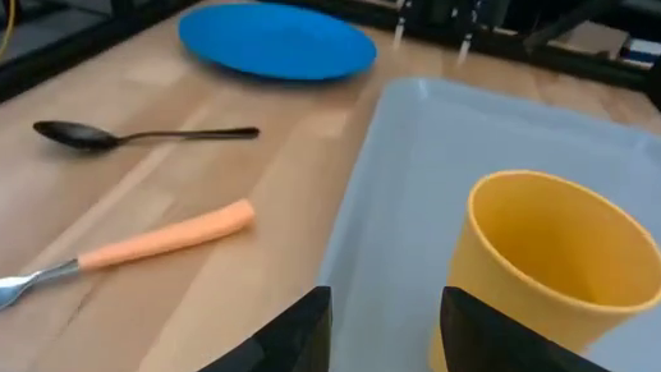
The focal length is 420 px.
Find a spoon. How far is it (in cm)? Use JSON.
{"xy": [81, 136], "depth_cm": 31.2}
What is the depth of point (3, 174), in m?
0.291
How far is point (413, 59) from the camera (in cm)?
59.3
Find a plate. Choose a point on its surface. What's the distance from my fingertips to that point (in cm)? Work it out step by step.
Where the fingertips would meet: at (386, 306), depth ≈ 11.0 cm
Plate: at (271, 40), depth ≈ 56.0 cm
Ahead = object depth - fingertip depth = 56.0 - 11.0 = 45.0 cm
Right of the fingertips ≈ -11.3 cm
Down from the fingertips ≈ -28.2 cm
Straight-line distance = √(ahead² + right² + down²) = √(45.0² + (-11.3)² + (-28.2)²) = 54.3 cm
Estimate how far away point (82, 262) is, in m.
0.237
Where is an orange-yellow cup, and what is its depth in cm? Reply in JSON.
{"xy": [558, 260], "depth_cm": 20.5}
